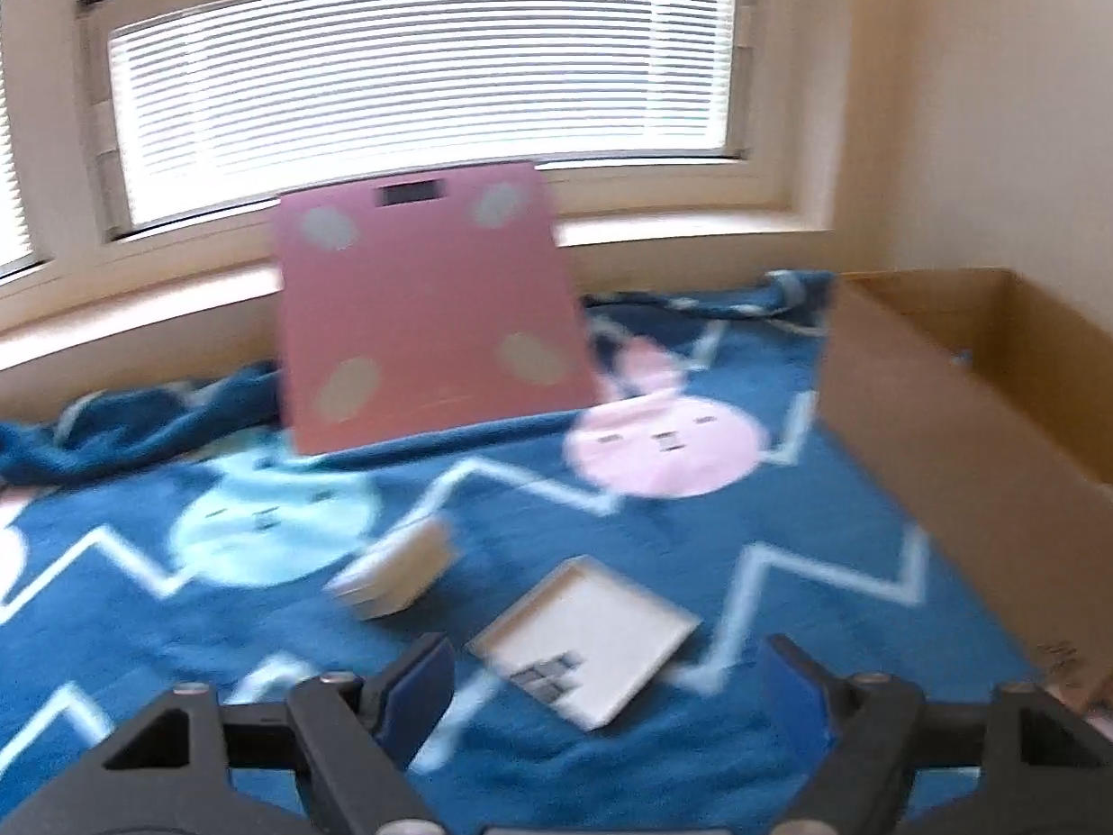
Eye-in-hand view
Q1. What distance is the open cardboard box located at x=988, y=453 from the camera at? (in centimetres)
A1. 35.9 cm.

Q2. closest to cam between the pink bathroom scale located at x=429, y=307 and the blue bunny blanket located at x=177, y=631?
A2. The blue bunny blanket.

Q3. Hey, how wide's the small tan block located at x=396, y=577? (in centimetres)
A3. 3.7 cm.

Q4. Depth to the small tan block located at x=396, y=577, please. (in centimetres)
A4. 33.5 cm.

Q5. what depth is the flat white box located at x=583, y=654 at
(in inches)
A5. 14.0 in.

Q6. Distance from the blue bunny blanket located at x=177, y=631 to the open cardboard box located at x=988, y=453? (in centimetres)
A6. 50.5 cm.

